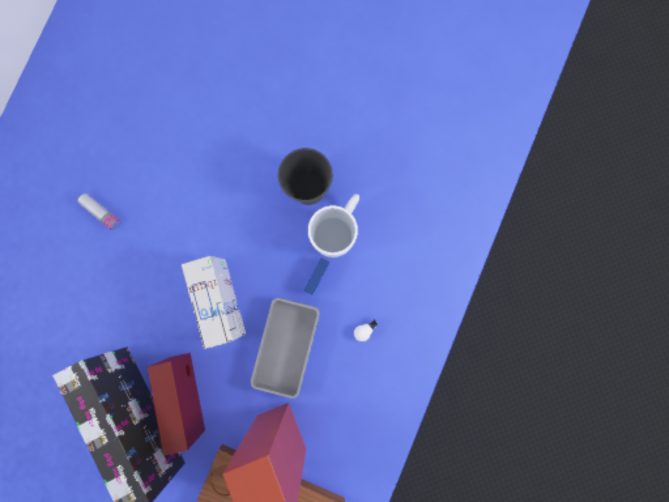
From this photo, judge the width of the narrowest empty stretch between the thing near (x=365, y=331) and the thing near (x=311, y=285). 0.086 metres.
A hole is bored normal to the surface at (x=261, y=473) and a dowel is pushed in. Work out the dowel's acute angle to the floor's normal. 0 deg.
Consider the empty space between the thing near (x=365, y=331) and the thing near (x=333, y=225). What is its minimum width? 0.112 metres.
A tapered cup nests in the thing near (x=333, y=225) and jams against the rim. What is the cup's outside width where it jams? 0.064 metres.
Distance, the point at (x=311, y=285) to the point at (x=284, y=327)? 0.085 metres.
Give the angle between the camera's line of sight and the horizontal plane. 86 deg.
